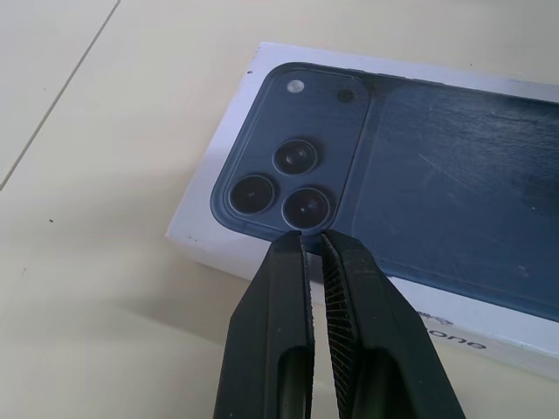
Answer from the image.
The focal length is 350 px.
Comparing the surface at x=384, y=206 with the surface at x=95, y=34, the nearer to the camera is the surface at x=384, y=206.
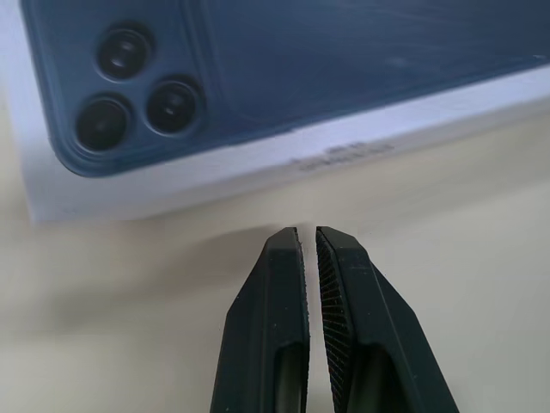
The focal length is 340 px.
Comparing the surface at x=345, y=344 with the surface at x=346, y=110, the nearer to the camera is the surface at x=345, y=344.
